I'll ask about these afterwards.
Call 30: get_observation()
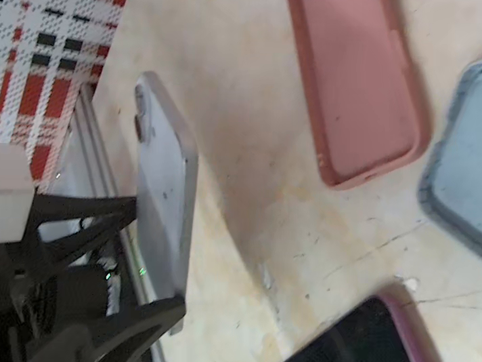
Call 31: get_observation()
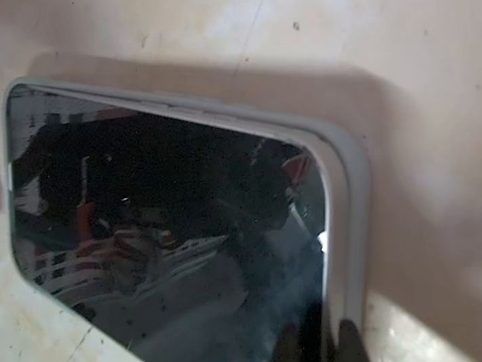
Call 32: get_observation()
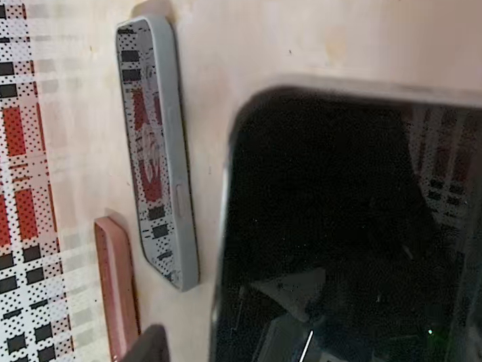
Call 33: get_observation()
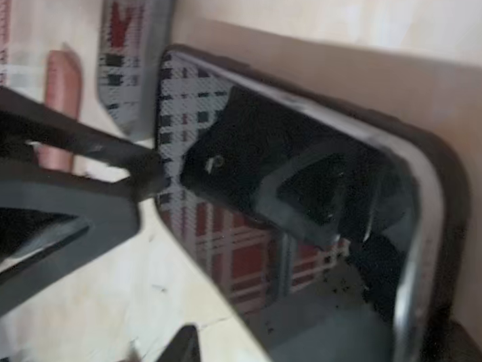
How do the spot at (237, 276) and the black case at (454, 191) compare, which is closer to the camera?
the black case at (454, 191)
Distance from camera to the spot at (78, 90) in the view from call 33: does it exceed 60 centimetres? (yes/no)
no
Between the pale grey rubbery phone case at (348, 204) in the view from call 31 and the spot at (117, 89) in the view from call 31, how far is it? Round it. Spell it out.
nine centimetres
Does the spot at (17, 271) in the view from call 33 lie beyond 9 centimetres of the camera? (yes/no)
yes
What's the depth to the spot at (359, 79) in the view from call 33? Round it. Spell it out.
twelve centimetres
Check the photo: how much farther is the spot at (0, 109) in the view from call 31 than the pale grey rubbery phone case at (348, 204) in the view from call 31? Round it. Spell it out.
eleven centimetres
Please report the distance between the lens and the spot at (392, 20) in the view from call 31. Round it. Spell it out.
nine centimetres
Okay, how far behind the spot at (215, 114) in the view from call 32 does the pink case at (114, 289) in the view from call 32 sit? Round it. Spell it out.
twenty centimetres
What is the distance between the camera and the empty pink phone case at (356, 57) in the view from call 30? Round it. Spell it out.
twenty-five centimetres
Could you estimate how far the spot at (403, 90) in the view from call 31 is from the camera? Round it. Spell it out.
nine centimetres
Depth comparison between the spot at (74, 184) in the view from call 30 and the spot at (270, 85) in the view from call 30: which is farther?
the spot at (74, 184) in the view from call 30
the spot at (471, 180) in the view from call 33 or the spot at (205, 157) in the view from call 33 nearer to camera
the spot at (471, 180) in the view from call 33
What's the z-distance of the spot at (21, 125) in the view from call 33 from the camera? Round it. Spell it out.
nineteen centimetres
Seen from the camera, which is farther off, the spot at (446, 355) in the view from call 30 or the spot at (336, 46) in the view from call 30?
the spot at (336, 46) in the view from call 30
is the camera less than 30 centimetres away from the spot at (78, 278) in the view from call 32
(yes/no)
no
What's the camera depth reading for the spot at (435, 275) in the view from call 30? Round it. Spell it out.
twenty-one centimetres
